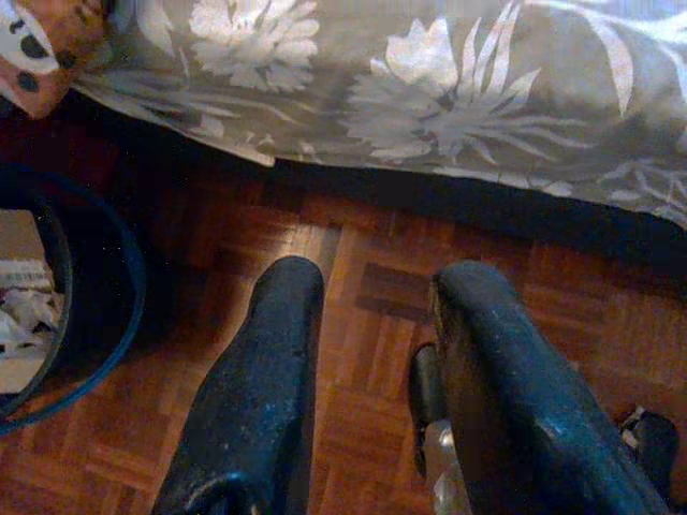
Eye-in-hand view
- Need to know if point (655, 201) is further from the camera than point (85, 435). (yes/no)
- no
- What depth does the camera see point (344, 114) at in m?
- roughly 0.37 m
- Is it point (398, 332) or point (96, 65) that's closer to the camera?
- point (96, 65)
